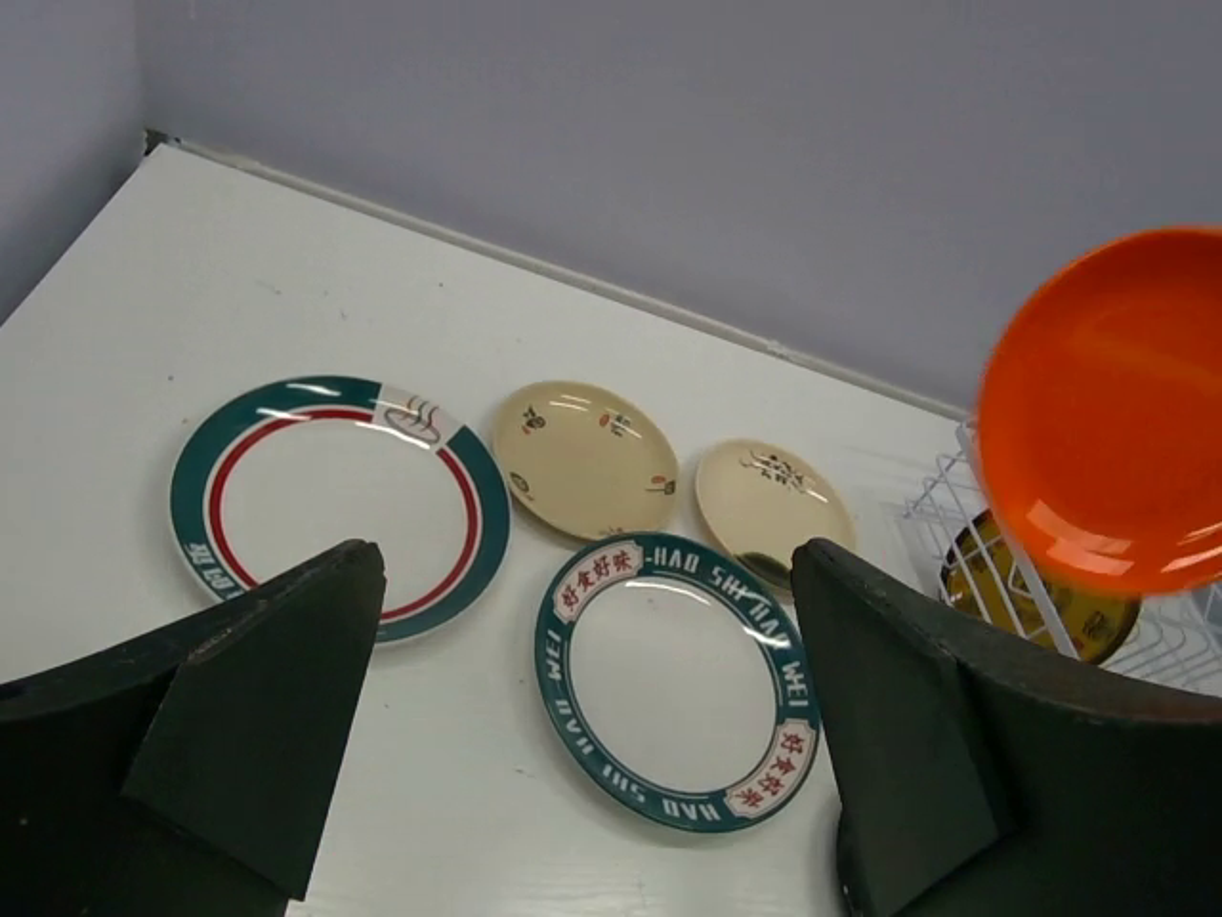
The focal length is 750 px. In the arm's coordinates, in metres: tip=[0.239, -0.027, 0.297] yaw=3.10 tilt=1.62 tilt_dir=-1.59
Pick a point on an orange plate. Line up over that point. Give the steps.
Orange plate: pixel (1100, 396)
Where the gripper would land: (374, 884)
Error right in the image ≈ 0.217 m
Error up in the image ≈ 0.134 m
Image right, in the arm's axes = (cos(yaw), sin(yaw)) = (cos(3.10), sin(3.10)) = (-0.999, 0.042)
Image up, in the arm's axes = (-sin(yaw), cos(yaw)) = (-0.042, -0.999)
Move = error right × image right + error up × image up = 0.217 × (-0.999, 0.042) + 0.134 × (-0.042, -0.999) = (-0.222, -0.125) m
New position = tip + move = (0.239, -0.027) + (-0.222, -0.125) = (0.017, -0.152) m
Length of the move = √((-0.222)² + (-0.125)²) = 0.255 m
Already lined up (within 0.02 m)? 0.255 ≥ 0.02, so no
